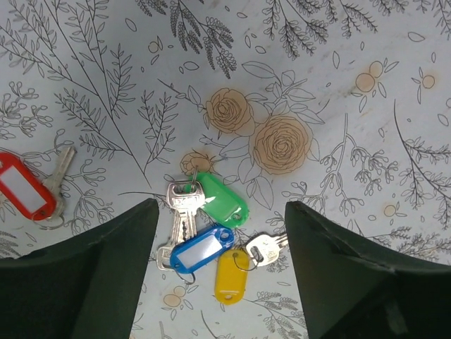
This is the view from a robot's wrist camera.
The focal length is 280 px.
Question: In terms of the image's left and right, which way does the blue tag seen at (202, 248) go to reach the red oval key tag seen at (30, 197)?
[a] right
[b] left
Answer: [b]

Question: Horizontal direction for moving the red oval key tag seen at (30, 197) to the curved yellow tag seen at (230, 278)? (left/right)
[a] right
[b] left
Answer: [a]

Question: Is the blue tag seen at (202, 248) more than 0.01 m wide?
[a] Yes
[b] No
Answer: [a]

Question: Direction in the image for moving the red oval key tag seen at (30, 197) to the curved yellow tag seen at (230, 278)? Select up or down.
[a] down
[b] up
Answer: [a]

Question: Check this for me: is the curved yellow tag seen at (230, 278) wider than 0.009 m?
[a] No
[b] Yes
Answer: [b]

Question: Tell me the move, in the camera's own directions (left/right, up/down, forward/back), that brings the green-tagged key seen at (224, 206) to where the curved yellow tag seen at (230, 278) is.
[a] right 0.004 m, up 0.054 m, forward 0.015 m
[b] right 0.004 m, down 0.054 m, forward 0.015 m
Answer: [b]

